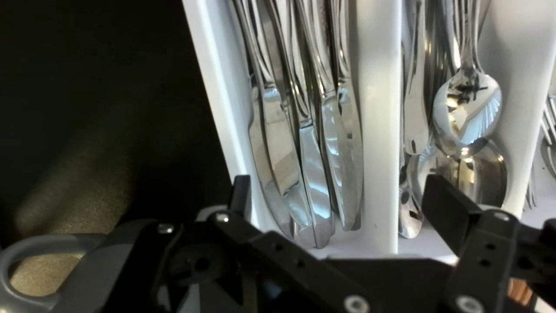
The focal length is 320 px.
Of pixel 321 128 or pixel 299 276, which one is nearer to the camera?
pixel 299 276

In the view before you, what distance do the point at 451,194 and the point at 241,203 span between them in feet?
0.288

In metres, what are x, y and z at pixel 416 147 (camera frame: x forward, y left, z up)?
(0.225, -0.096, 0.007)

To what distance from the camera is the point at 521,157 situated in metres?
0.210

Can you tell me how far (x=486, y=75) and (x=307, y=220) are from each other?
0.499 feet

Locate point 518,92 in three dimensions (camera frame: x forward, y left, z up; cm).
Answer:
(19.8, -14.8, 4.0)

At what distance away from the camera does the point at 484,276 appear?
0.256 feet

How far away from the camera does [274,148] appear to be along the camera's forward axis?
0.207m

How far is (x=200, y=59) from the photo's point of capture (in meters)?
0.147

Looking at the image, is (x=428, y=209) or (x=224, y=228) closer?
(x=224, y=228)

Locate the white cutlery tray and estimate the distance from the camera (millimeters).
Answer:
(378, 130), 195 millimeters

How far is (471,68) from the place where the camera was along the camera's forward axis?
201mm

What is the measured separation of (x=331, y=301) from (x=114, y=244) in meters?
0.169

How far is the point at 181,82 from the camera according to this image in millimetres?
195

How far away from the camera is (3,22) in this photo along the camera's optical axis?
0.558 ft

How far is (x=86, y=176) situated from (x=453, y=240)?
0.218 meters

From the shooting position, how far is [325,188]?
0.226 metres
